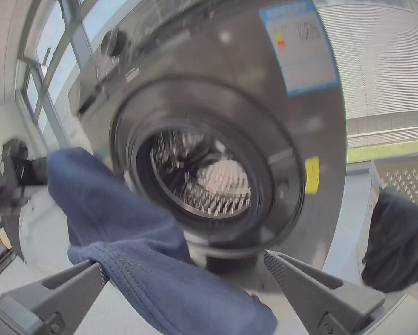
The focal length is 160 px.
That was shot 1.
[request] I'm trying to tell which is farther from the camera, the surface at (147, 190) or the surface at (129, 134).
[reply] The surface at (147, 190)
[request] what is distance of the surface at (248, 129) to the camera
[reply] 0.225 meters
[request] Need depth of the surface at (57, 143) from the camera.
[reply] 1.819 meters
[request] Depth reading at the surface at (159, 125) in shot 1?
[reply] 0.271 meters
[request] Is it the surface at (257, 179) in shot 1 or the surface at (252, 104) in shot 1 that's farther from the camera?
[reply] The surface at (257, 179) in shot 1
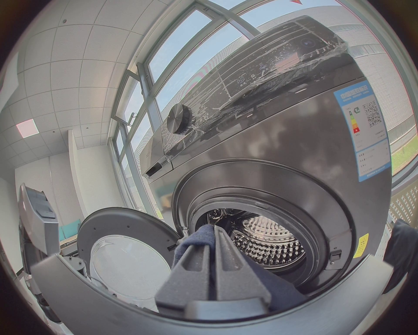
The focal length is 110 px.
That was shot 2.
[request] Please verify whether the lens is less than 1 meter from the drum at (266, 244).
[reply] Yep
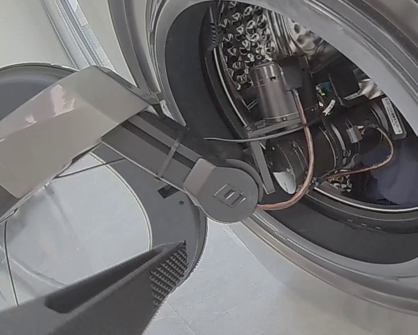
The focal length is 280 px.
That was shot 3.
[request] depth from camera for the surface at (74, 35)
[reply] 3.082 meters
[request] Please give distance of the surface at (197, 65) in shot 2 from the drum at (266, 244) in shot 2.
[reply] 1.697 meters
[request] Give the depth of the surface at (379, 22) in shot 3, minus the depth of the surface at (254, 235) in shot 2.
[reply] -0.423 meters
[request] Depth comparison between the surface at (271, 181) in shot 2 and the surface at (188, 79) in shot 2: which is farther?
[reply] The surface at (188, 79) in shot 2
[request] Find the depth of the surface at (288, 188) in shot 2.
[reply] 0.135 meters
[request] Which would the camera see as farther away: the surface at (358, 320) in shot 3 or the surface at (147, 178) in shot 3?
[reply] The surface at (358, 320) in shot 3
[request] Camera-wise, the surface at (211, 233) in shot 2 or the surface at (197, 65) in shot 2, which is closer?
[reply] The surface at (211, 233) in shot 2
